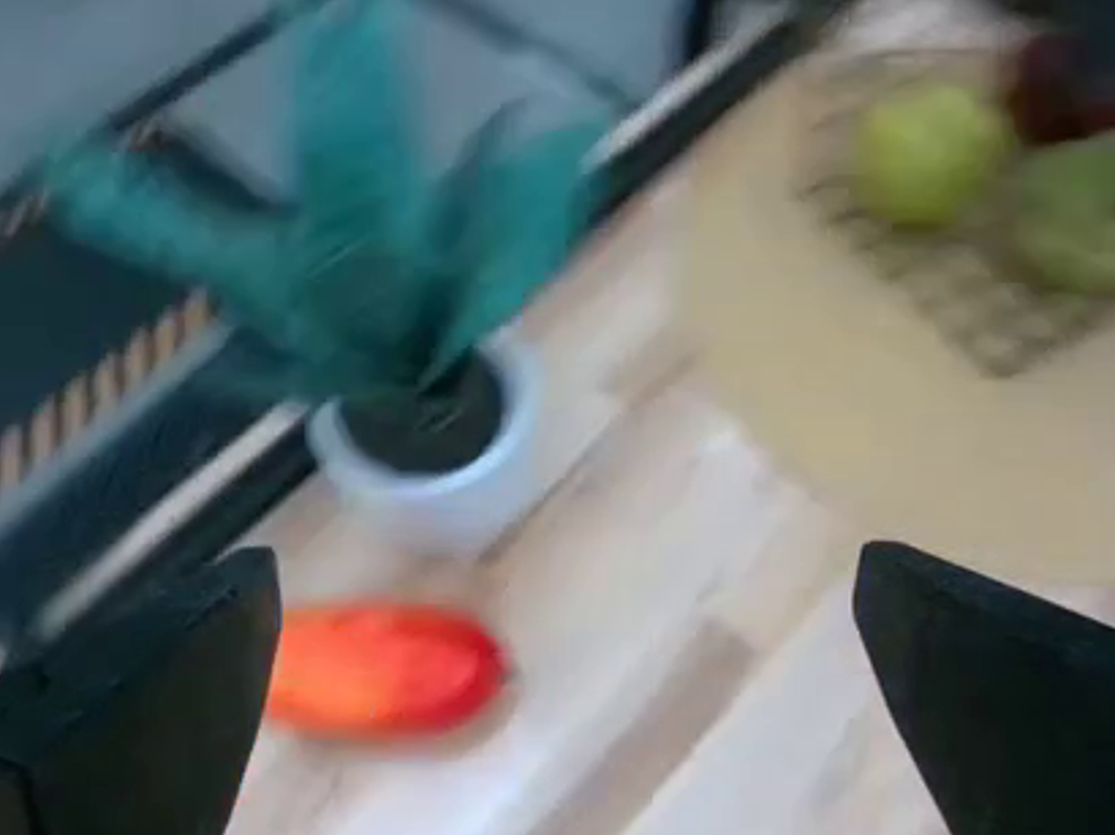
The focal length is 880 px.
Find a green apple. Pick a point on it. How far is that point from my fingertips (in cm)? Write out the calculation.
Where the fingertips would meet: pixel (568, 587), depth ≈ 11.0 cm
Green apple: pixel (934, 142), depth ≈ 45.5 cm
Forward = object depth − fingertip depth = 45.5 − 11.0 = 34.5 cm
Right of the fingertips ≈ 22.3 cm
Down from the fingertips ≈ -17.0 cm
Total distance = √(forward² + right² + down²) = √(34.5² + 22.3² + (-17.0)²) = 44.5 cm
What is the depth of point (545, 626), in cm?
41.4
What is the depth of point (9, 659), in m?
0.41
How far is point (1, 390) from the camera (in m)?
1.54
